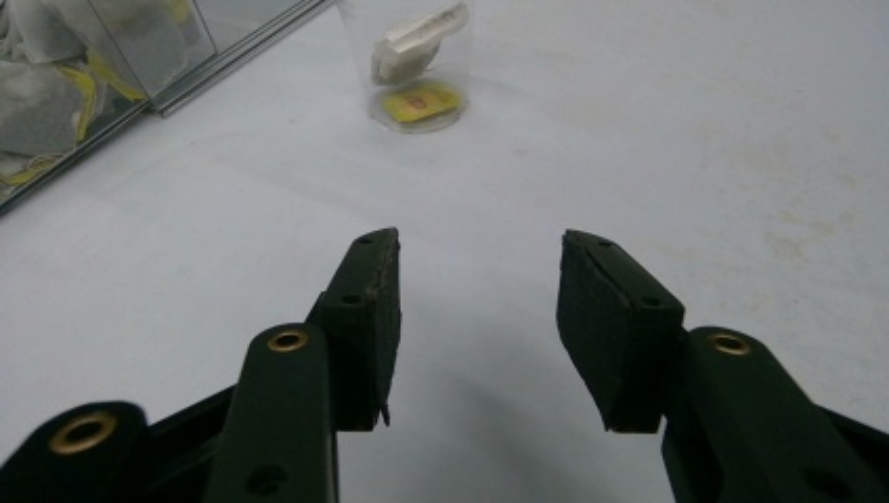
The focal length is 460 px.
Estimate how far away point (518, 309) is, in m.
0.15
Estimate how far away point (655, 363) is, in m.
0.07
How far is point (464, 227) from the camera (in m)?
0.17
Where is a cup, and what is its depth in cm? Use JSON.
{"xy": [409, 34], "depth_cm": 17.4}
